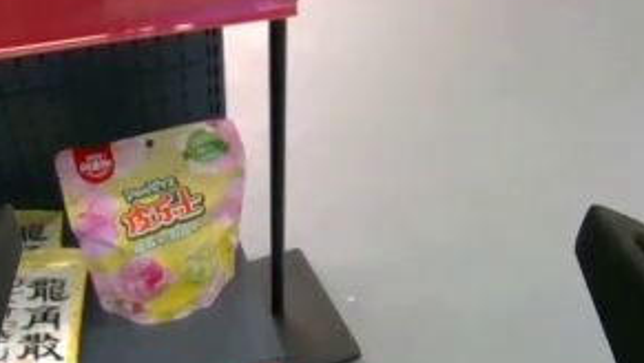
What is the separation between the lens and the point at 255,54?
6.787 ft

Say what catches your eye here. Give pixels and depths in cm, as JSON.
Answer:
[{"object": "yellow-green pouch", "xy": [160, 224], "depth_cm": 67.6}]

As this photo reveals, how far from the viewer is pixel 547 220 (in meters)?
1.717

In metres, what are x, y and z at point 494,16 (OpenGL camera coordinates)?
(0.516, 0.488, -2.339)

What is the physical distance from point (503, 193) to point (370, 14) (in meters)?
0.803

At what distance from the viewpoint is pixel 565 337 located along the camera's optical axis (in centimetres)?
144.8

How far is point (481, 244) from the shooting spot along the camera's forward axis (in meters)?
1.633

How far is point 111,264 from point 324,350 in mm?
708

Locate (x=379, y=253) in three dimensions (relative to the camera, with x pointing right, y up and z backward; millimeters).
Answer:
(124, -159, -1585)

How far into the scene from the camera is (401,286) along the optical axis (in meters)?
1.517

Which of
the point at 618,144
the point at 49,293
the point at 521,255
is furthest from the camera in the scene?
the point at 618,144

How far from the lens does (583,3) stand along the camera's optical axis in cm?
244.5

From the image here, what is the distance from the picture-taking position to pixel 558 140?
1.939 meters

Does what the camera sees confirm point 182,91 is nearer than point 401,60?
Yes

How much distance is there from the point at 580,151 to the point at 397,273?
0.661 meters

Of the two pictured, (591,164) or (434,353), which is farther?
(591,164)

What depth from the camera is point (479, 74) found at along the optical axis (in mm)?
2118

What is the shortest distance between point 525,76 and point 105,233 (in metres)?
1.685
